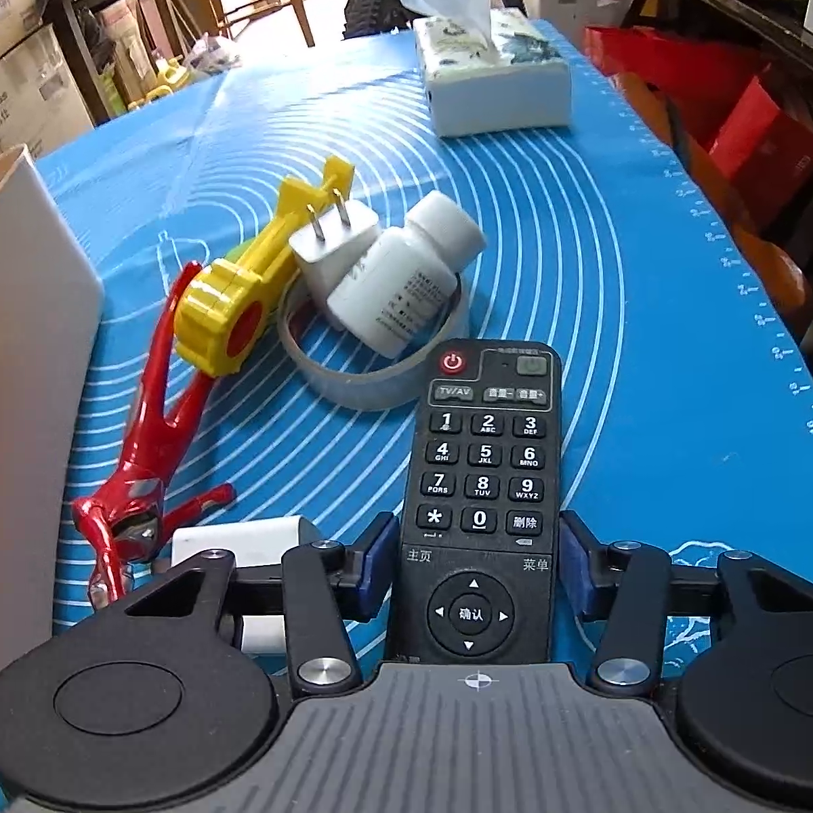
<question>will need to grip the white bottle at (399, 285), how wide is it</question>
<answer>3.6 cm</answer>
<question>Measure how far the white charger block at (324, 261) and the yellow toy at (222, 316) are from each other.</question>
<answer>4.5 cm</answer>
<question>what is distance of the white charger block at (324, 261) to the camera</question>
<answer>18.6 cm</answer>
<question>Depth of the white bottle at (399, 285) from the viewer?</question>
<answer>18.1 cm</answer>
